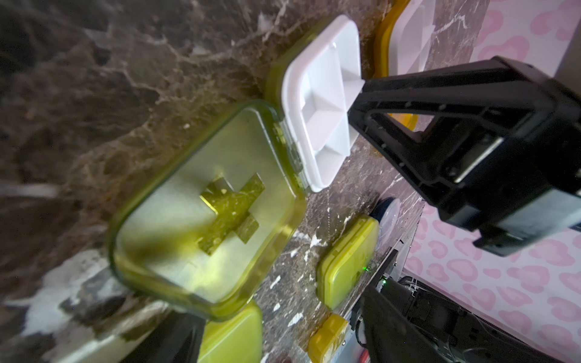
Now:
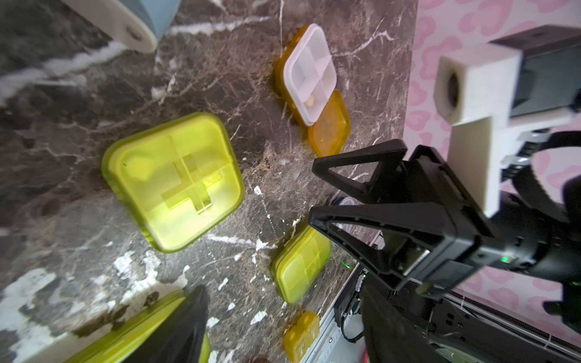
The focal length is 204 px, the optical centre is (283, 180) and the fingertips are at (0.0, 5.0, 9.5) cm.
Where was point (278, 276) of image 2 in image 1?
[326, 278]
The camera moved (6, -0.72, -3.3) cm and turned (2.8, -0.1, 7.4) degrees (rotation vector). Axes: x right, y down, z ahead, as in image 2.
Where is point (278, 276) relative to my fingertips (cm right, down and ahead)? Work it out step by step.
In image 1: (326, 278)
Lens distortion: small
Corrected for the turn = (326, 278) rotated by (-2.8, 0.1, -7.4) degrees = (341, 284)
Disparity in x = 341 - 278 = 63 px
Pixels from centre = 341 - 283 = 58 px
Depth = (focal length × move right - pixels from centre × move ahead) / disparity = (204 × 6 - 58 × (-3.3)) / 63 = (1224 - (-191.4)) / 63 = 1415.4 / 63 = 22.5 cm
Right of the camera ≈ -0.6 cm
Down from the camera ≈ 9.9 cm
From the fingertips = (right, down, depth) - fingertips = (-0.6, 9.9, 22.5) - (0.0, 5.0, 9.5) = (-0.6, 4.9, 13.0) cm
If I closed now, would that point be between the fingertips? no
